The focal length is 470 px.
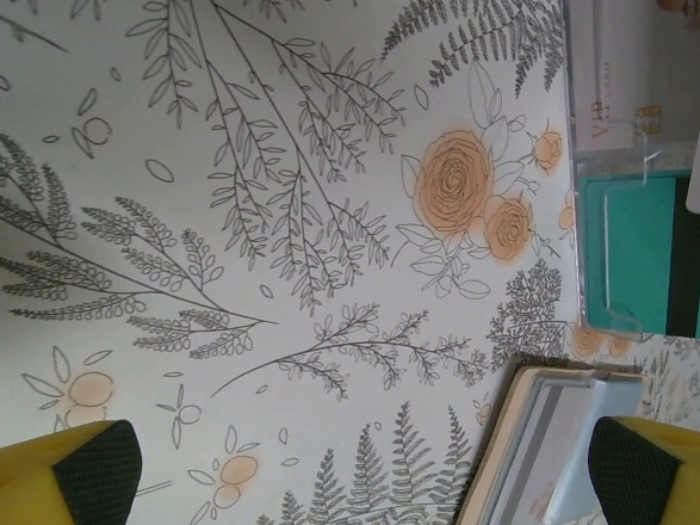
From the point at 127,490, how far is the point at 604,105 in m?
0.218

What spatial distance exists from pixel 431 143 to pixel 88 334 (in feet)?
0.407

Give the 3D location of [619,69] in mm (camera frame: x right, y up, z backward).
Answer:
(110, 79, -188)

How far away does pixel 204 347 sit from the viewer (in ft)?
0.456

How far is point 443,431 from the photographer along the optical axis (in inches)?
8.33

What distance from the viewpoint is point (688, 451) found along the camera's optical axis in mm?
72

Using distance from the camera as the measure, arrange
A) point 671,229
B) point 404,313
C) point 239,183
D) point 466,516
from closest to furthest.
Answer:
point 239,183, point 404,313, point 671,229, point 466,516

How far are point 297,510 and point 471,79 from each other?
174mm

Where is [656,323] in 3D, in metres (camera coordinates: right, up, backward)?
(0.157, -0.031, -0.233)

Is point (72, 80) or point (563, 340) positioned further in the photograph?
point (563, 340)

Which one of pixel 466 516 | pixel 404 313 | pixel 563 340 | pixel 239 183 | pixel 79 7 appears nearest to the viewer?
pixel 79 7

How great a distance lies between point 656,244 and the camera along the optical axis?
215 millimetres

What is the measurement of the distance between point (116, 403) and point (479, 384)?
15.7 cm

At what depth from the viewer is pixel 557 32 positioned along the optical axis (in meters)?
0.190

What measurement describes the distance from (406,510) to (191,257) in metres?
0.158

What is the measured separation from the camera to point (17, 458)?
7.4 centimetres

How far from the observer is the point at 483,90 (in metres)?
0.175

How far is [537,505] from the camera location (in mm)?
260

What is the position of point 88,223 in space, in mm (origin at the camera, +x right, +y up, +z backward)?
(-65, 10, -115)

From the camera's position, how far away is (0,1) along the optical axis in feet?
0.318

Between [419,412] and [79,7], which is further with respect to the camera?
[419,412]

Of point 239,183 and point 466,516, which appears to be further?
point 466,516

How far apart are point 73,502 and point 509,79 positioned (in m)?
0.188
